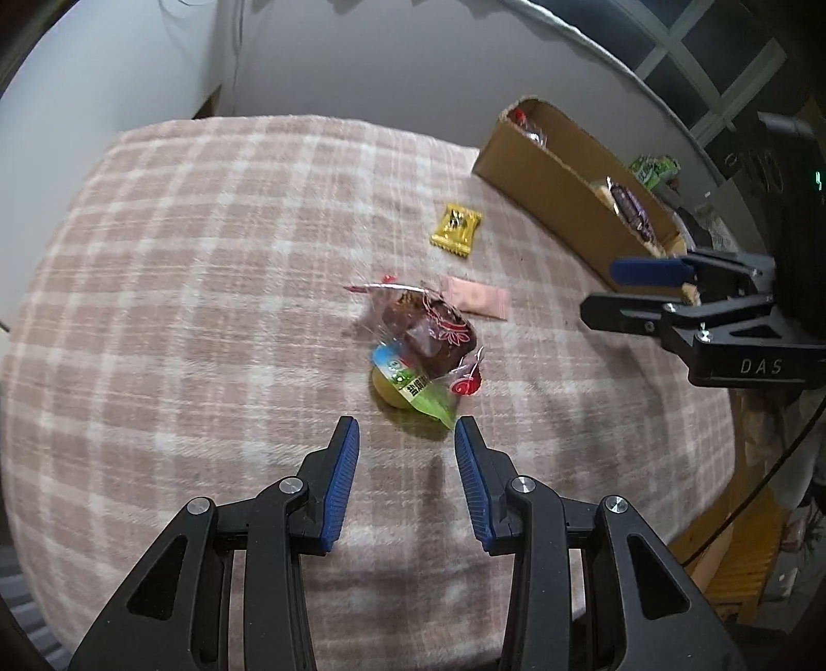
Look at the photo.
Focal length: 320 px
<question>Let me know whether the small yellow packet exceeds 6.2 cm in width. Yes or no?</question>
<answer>no</answer>
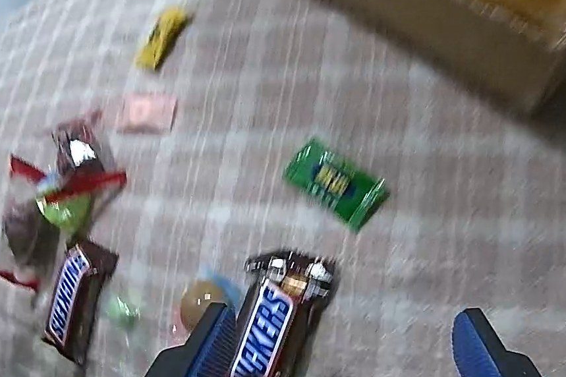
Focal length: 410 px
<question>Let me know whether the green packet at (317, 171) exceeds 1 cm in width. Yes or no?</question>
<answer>yes</answer>
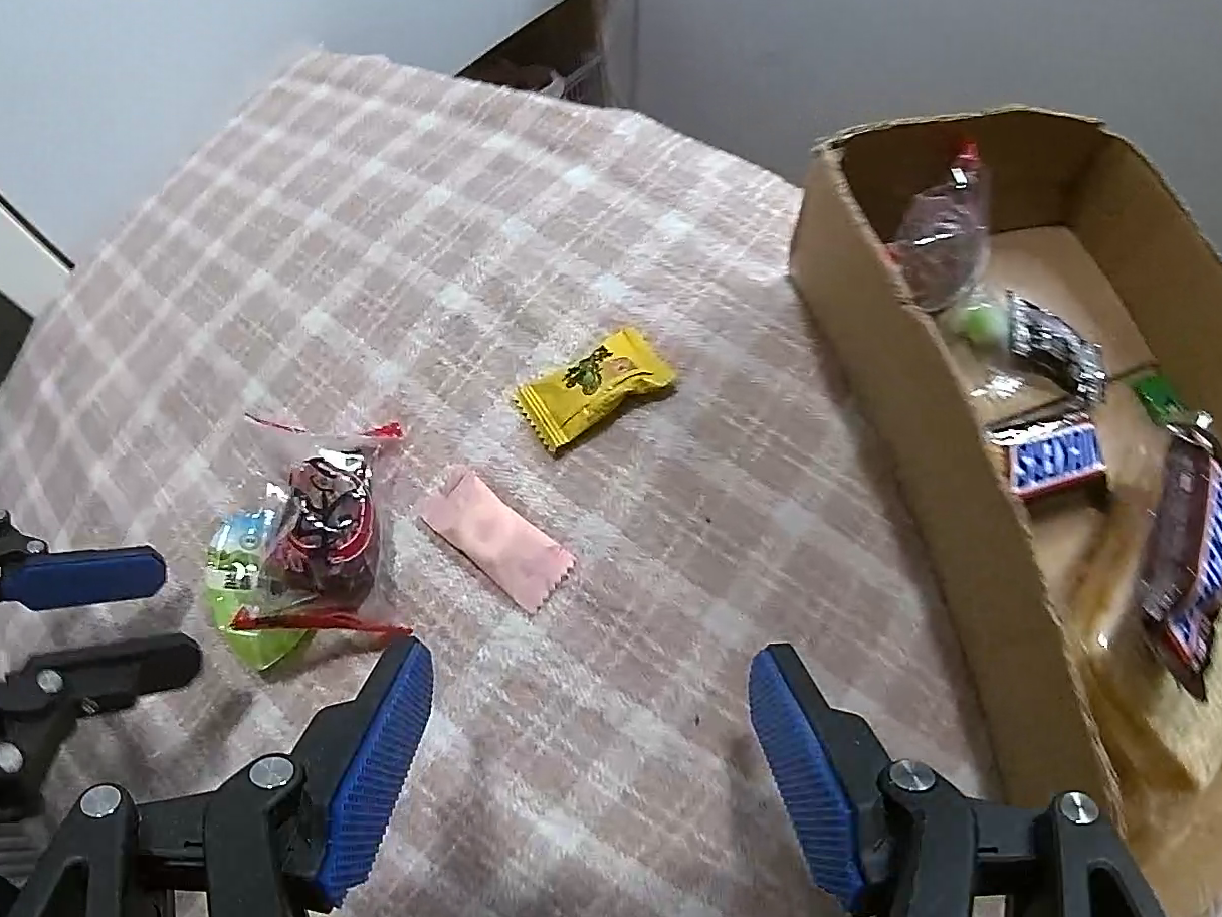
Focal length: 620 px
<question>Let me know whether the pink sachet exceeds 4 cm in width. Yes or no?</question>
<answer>no</answer>
